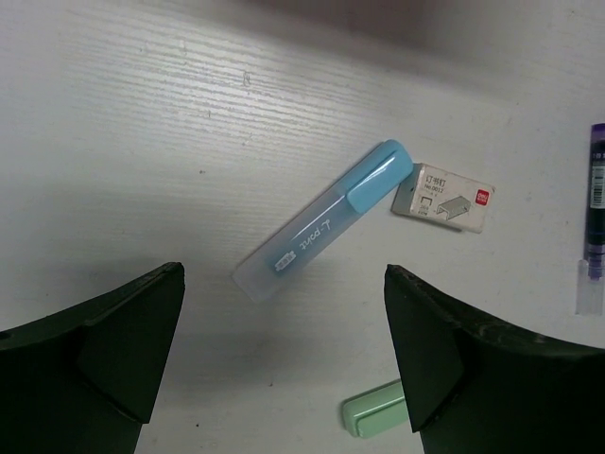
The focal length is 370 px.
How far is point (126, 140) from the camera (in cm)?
17.9
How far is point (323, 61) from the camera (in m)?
0.196
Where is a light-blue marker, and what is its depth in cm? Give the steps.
Pixel: (388, 165)
Edge pixels: (244, 290), (405, 149)
Span in the image = sqrt((405 - 244)^2 + (290 - 149)^2) = 214 px
Real span: about 11.9 cm
Distance = focal length * real span / span in the image = 370 * 11.9 / 214 = 20.6 cm
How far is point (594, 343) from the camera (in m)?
0.292
